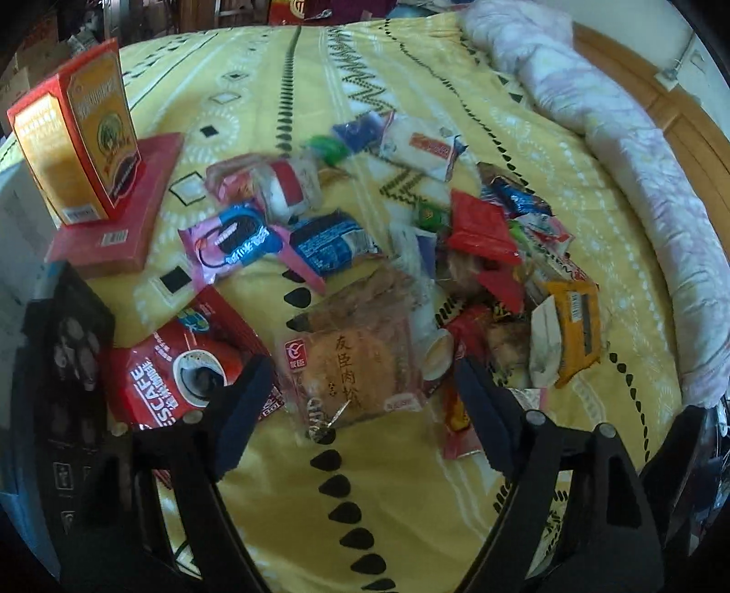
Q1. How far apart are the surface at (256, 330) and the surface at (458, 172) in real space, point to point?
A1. 0.289 metres

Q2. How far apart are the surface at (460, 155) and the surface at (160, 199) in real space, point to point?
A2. 0.353 metres

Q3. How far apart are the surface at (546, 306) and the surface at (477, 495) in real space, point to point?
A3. 0.146 metres

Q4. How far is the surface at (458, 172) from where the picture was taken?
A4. 0.308 metres

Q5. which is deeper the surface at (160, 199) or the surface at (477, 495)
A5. the surface at (160, 199)

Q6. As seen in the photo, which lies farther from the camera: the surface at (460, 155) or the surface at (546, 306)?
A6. the surface at (460, 155)

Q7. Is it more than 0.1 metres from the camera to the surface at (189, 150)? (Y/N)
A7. Y

